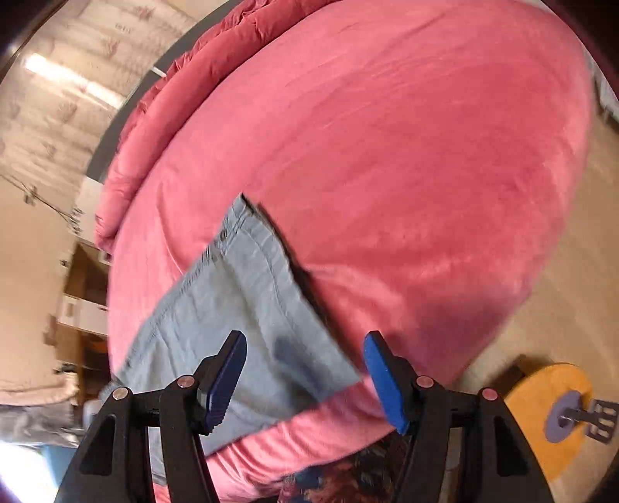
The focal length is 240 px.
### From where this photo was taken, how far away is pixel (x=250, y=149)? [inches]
approximately 12.6 in

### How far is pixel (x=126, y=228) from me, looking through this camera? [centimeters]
approximately 71.6 cm

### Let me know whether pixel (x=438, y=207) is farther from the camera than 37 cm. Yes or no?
no

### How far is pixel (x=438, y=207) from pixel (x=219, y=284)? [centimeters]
approximately 22.0 cm

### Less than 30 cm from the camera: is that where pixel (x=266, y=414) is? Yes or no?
yes

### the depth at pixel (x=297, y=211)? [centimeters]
approximately 22.9 cm

